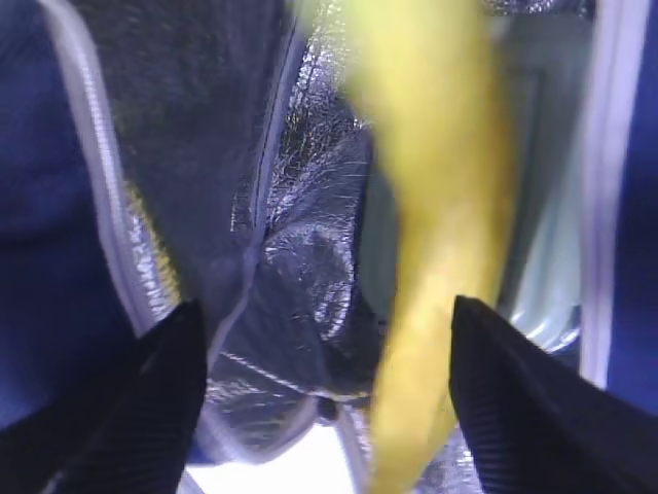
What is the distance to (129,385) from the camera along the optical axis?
0.268 feet

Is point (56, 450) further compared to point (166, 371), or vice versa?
point (166, 371)

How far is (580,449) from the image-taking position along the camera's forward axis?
0.212 ft

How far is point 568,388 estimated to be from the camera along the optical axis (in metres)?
0.081

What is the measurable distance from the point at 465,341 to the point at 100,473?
2.86 inches

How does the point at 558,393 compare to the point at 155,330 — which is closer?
the point at 558,393

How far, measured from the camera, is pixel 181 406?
4.03 inches

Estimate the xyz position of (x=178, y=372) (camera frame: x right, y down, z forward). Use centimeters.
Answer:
(-3.0, 2.8, 10.0)

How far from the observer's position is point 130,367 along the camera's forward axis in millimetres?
87

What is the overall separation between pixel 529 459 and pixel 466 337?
0.031m

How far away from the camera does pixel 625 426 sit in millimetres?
70

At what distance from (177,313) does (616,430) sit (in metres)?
0.082

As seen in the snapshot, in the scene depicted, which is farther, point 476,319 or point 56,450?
point 476,319

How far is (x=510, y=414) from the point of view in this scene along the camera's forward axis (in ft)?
0.287

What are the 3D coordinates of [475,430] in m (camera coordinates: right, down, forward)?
(0.030, 0.042, 0.104)

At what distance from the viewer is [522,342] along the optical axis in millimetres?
96

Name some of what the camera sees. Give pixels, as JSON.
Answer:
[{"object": "banana", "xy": [432, 237]}]
